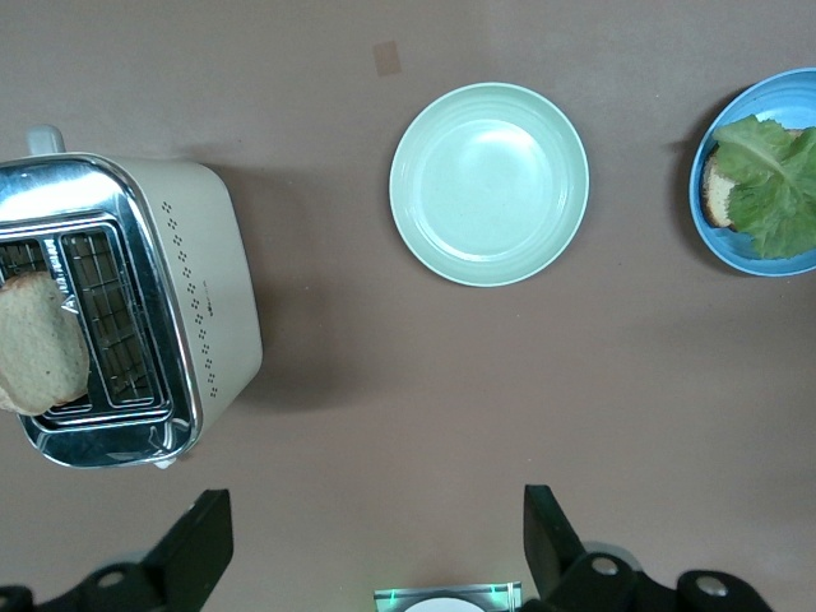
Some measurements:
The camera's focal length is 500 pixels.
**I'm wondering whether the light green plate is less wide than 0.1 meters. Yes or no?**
No.

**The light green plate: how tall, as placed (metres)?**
0.021

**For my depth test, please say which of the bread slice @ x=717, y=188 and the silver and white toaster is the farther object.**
bread slice

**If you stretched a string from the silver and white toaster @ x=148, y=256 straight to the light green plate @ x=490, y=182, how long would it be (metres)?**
0.324

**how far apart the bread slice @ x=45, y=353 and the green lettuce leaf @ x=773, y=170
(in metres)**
0.652

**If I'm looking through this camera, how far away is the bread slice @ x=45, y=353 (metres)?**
0.374

